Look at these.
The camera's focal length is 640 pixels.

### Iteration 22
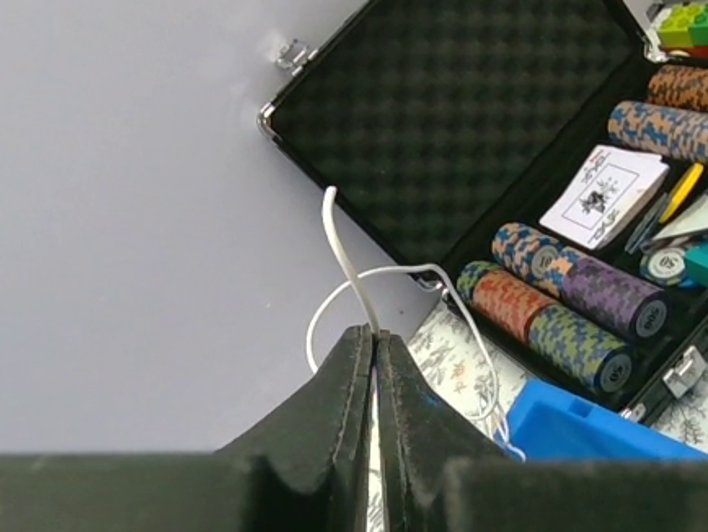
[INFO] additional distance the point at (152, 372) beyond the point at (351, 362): 39.1 cm.
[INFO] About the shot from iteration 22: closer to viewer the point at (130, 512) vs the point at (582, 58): The point at (130, 512).

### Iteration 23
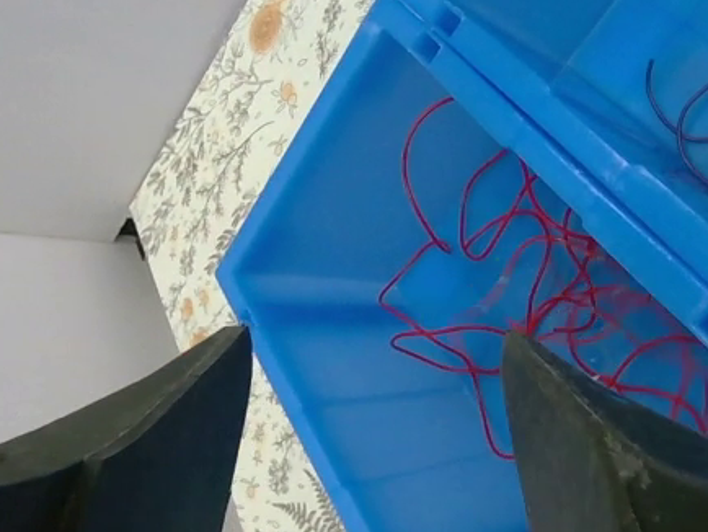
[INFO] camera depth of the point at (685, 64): 26.3 cm.
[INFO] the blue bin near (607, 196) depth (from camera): 17.2 cm.
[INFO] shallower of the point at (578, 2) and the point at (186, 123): The point at (578, 2).
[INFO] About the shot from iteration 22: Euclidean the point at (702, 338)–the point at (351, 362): 33.7 cm.
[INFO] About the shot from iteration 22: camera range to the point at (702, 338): 37.7 cm.
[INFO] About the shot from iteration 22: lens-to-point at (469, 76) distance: 53.3 cm.
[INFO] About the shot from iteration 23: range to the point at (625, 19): 28.2 cm.
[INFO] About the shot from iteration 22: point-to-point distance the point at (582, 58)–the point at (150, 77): 36.4 cm.
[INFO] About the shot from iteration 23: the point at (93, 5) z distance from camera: 47.8 cm.
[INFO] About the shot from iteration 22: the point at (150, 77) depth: 46.2 cm.
